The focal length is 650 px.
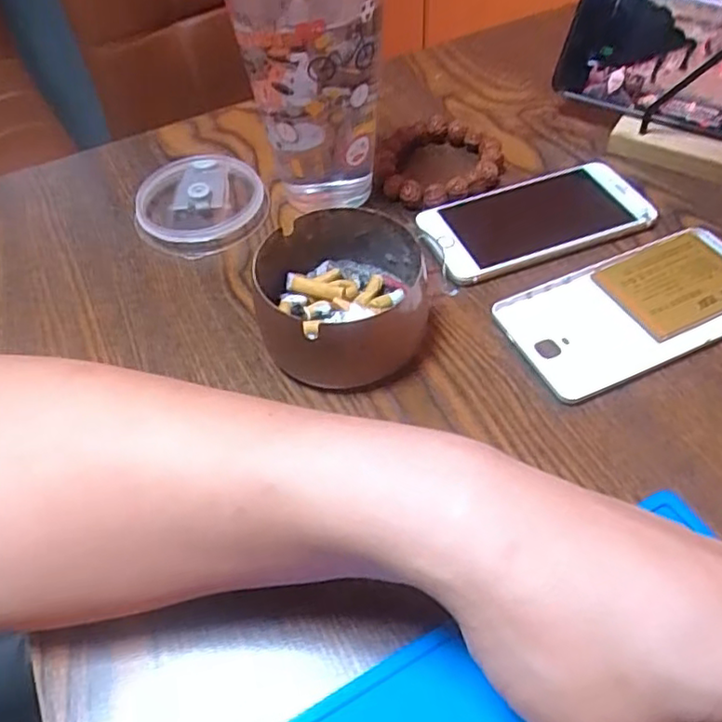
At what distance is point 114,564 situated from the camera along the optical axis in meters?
0.214

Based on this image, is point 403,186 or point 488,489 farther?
point 403,186

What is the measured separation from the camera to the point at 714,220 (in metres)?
0.396

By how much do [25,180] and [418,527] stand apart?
0.419 meters

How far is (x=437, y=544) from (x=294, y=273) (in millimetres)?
214

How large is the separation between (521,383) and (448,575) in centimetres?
16.4

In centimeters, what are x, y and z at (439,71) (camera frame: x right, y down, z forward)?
(6.2, -23.0, 51.8)

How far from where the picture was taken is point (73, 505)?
0.208 meters

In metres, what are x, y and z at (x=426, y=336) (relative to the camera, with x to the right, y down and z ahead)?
(0.034, -0.013, 0.343)

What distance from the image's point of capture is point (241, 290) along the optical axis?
0.372 metres

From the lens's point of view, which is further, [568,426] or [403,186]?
[403,186]

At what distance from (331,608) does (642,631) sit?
0.422 ft

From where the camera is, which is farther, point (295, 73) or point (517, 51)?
point (517, 51)

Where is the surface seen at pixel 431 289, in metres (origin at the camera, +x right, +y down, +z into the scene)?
(0.039, -0.040, 0.365)

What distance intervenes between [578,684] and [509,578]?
0.101ft

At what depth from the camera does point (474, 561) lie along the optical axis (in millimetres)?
176

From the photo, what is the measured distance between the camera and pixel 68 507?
20.9 cm

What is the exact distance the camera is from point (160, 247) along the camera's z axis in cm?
40.6

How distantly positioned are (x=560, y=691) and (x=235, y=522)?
0.103m

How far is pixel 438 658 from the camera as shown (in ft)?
0.799

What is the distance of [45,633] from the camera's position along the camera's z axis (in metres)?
0.254

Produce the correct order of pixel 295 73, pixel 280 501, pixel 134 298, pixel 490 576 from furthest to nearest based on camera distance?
pixel 134 298, pixel 295 73, pixel 280 501, pixel 490 576

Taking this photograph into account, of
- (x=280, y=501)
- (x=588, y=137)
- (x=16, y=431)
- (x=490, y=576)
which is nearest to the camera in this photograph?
(x=490, y=576)
